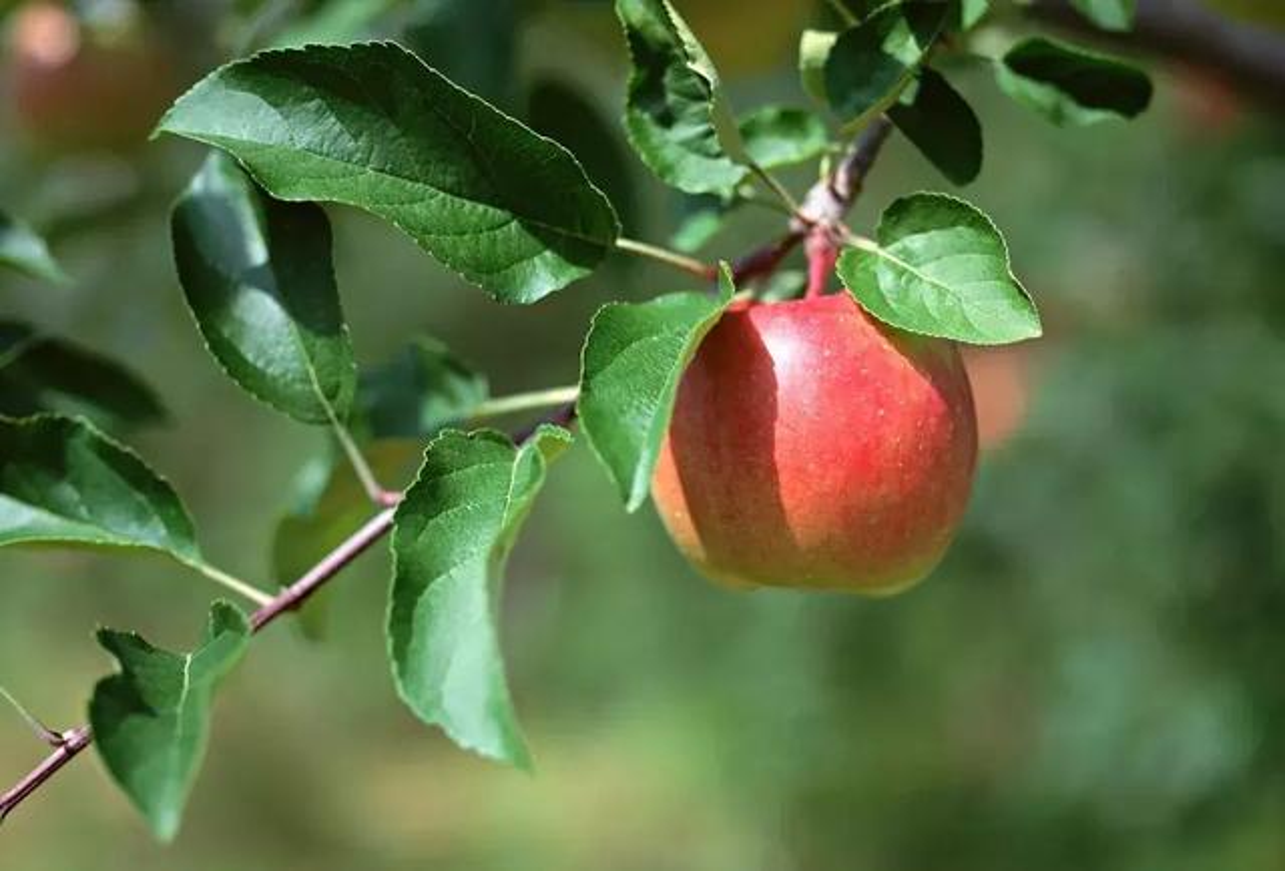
the green leaf located at x=408, y=159 actual length	94 millimetres
the red apple located at x=818, y=448 real width	70 millimetres
the leaf stem located at x=527, y=402 span	27 millimetres
the red apple located at x=818, y=448 range from camera	546 millimetres
